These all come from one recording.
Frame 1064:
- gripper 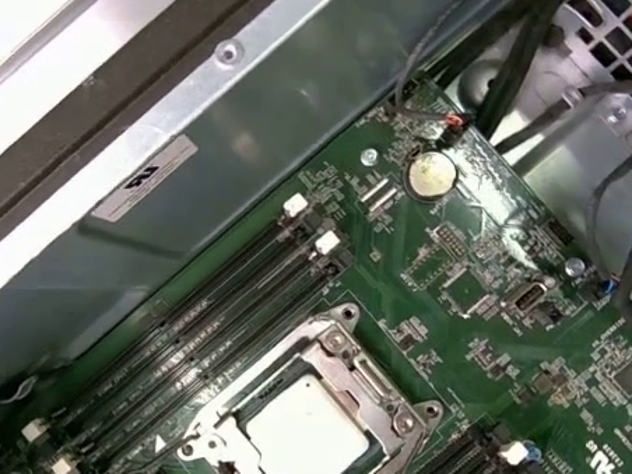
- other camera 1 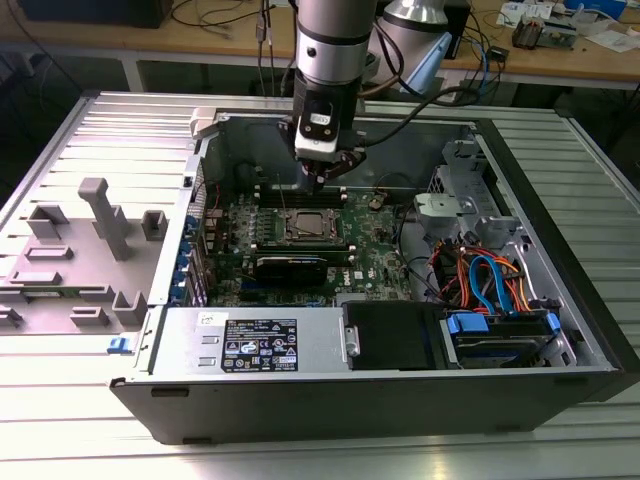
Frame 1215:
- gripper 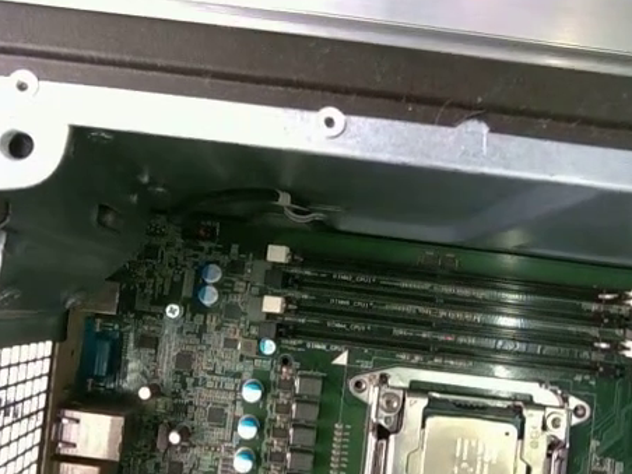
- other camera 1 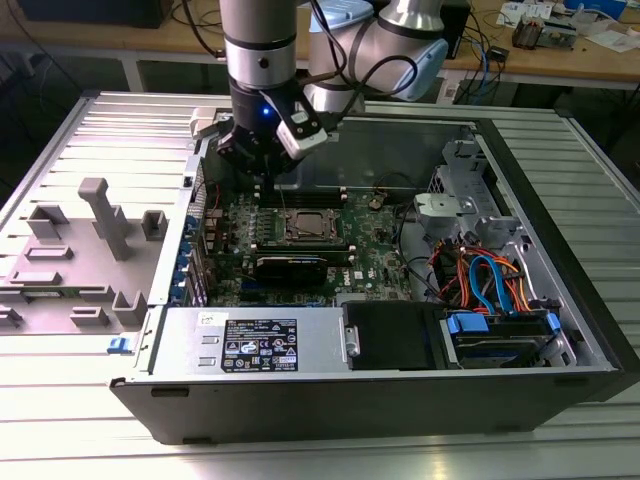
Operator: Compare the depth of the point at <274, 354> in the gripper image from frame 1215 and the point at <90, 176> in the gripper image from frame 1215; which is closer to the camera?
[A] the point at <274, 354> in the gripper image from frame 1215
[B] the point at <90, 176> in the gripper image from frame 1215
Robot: B
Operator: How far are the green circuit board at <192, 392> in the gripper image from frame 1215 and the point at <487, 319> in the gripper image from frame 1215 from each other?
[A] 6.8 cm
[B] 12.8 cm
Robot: B
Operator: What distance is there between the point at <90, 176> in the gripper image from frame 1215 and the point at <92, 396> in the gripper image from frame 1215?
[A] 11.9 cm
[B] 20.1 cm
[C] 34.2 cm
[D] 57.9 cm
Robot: A
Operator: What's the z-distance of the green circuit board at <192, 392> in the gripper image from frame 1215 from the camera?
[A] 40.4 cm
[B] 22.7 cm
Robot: B
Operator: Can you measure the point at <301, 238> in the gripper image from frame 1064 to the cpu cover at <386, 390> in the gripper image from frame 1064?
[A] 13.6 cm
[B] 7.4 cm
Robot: B
